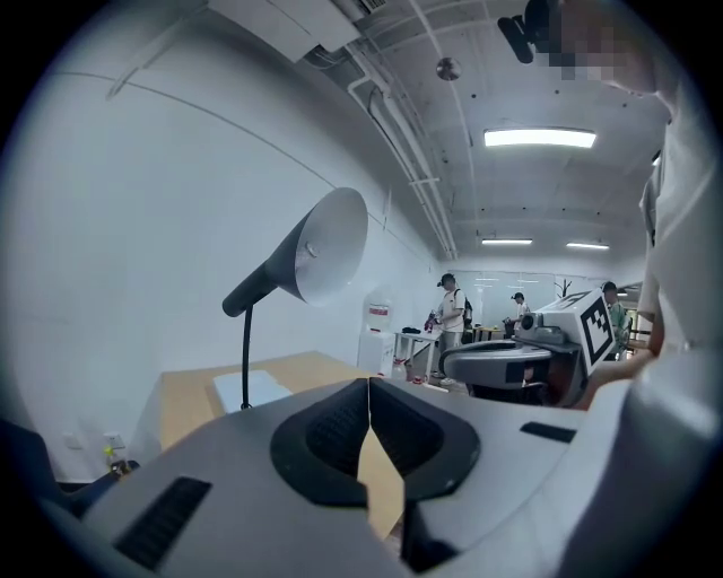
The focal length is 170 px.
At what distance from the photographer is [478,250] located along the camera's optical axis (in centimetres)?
430.3

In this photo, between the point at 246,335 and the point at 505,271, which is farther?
the point at 505,271

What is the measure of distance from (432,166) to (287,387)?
8.586 feet

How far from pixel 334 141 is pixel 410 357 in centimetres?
312.5

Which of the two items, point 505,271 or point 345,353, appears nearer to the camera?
point 345,353

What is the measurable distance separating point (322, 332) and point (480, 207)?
445.4cm

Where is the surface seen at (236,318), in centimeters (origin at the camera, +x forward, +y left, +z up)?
(79.4, 70.4, -14.9)

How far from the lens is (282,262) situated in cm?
17.8

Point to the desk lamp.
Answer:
[304,254]

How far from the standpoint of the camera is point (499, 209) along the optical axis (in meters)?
3.21

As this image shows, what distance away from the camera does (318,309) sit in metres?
1.29

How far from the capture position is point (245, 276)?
0.83 metres

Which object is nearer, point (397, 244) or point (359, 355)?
point (359, 355)

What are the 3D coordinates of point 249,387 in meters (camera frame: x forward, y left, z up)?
(0.519, 0.441, -0.366)

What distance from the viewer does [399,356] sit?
2.43m

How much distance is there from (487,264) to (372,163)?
4181 millimetres

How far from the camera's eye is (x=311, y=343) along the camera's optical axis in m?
1.25

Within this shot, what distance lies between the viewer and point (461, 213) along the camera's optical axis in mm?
3881
